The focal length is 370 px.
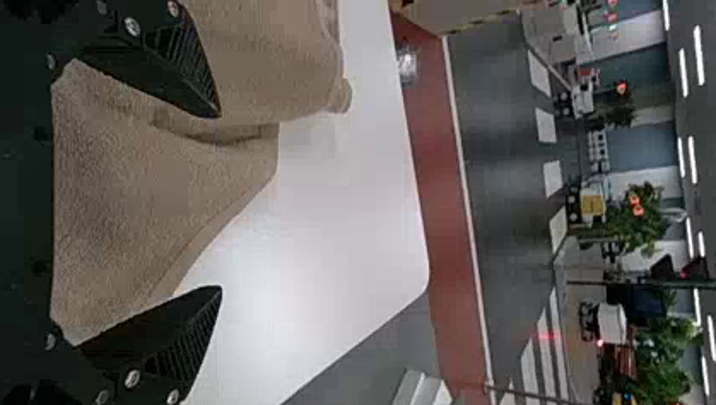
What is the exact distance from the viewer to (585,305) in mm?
6803

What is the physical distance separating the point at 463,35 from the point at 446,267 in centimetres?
221.4

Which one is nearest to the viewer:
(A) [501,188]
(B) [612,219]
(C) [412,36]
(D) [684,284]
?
(C) [412,36]

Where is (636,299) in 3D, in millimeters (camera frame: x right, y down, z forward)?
(6390, 2237, 8335)

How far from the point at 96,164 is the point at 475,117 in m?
3.574

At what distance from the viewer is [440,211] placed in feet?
8.477

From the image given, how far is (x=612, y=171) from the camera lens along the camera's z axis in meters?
10.532

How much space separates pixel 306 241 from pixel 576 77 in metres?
10.890

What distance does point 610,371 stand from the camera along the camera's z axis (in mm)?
7854

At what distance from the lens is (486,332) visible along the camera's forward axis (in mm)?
3106

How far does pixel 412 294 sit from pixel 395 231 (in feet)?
0.315

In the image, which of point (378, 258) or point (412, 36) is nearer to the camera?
point (378, 258)

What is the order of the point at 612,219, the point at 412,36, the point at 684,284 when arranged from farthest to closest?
the point at 612,219, the point at 684,284, the point at 412,36

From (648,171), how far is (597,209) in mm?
4390

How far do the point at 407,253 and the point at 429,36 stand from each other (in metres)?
2.577

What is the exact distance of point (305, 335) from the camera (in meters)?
0.357

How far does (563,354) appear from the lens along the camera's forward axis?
547.6 cm

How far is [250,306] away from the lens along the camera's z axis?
312 millimetres

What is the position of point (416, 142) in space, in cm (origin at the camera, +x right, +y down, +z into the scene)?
(37.4, -38.5, 238.3)

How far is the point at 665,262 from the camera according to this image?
5076 millimetres

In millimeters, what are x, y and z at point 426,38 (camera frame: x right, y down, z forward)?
(496, -1191, 2667)

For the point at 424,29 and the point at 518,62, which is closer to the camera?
the point at 424,29

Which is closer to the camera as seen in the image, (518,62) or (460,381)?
(460,381)
